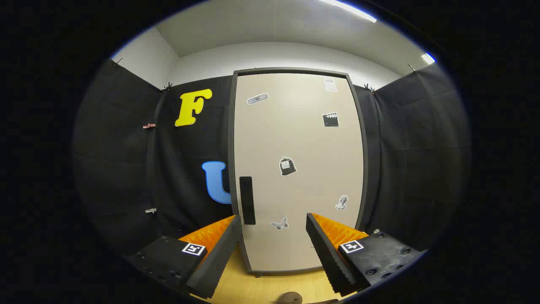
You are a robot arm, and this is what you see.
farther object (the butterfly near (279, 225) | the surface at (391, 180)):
the surface at (391, 180)
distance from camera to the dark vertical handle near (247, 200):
31.4 centimeters
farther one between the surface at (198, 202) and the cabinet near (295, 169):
the surface at (198, 202)
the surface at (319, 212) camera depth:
31.5 centimeters
